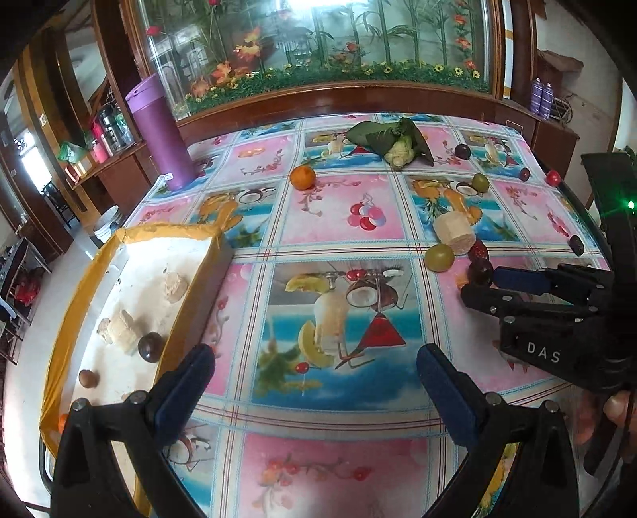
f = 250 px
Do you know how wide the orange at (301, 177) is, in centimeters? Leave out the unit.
3.2
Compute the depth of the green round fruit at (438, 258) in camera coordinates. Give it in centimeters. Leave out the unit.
18.1
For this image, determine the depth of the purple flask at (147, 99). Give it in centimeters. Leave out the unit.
23.5
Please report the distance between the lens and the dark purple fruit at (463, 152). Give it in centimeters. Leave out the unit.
29.7
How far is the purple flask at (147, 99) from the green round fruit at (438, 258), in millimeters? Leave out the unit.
444
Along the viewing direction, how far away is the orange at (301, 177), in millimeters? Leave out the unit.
278
